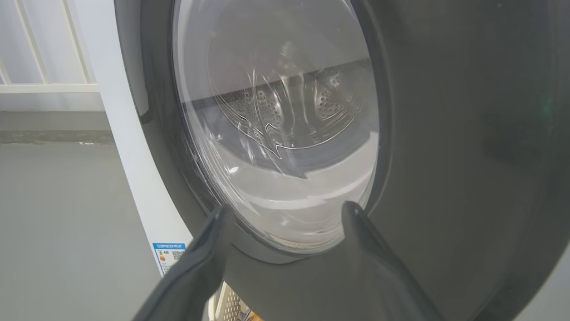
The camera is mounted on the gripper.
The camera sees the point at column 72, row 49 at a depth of 105.1 centimetres.
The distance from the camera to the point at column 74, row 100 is 121.0 centimetres.
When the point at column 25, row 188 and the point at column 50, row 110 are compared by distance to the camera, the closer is the point at column 25, row 188.
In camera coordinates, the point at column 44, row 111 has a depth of 122.7 centimetres.
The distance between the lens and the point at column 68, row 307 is 56.5 centimetres.
